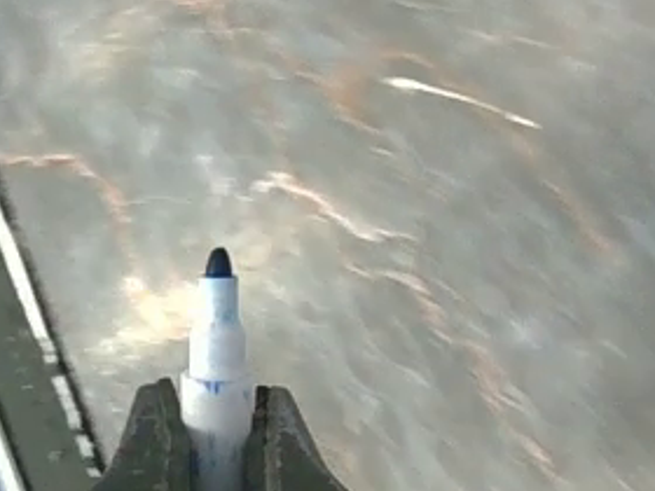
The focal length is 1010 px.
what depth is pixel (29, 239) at Around 31.0 centimetres
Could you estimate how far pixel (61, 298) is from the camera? Around 30.4 centimetres
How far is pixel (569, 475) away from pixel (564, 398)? Around 1.6 centimetres
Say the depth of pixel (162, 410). Around 12.9 centimetres
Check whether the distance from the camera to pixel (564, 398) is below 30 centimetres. Yep
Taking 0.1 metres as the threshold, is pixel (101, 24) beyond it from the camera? Yep
